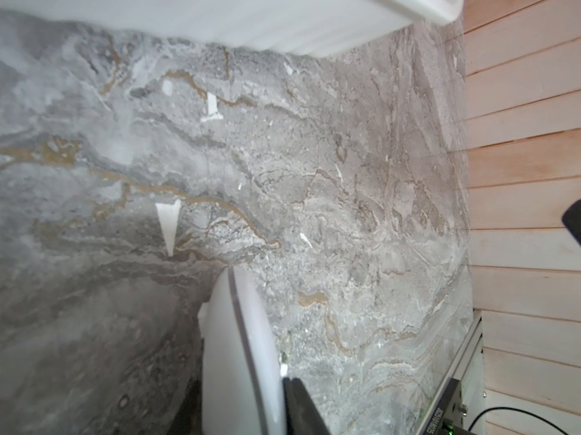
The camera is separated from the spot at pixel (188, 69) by 103 mm.
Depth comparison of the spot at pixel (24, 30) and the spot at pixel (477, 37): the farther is the spot at pixel (477, 37).
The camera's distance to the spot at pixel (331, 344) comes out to 174 mm.
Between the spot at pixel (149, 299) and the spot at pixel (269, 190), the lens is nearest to the spot at pixel (149, 299).
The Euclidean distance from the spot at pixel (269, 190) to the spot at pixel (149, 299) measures 72 mm.
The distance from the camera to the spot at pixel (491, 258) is 551 mm.
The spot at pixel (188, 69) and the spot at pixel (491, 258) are 602 mm apart.
